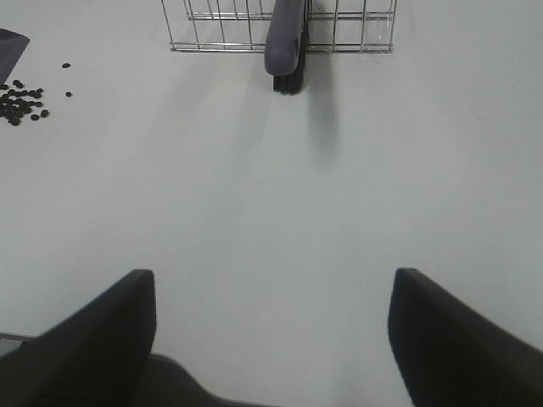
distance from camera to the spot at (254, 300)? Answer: ~35.8 cm.
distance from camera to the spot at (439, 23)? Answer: ~58.5 cm.
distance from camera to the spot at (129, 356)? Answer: ~10.0 cm.
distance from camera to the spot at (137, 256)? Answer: ~39.2 cm.
